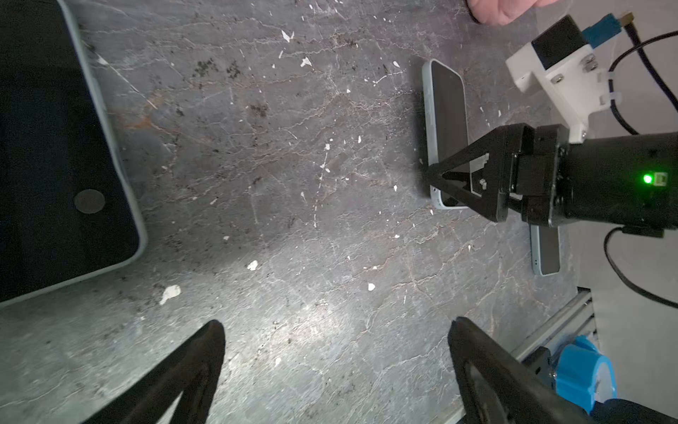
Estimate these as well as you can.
In the plane at right angles to the fingers, the tool must move to align with the phone at pixel <443, 84> by 126 millimeters right and 77 millimeters up.
For the fingertips to be even with the phone at pixel <443, 84>, the arm must advance 242 millimeters.
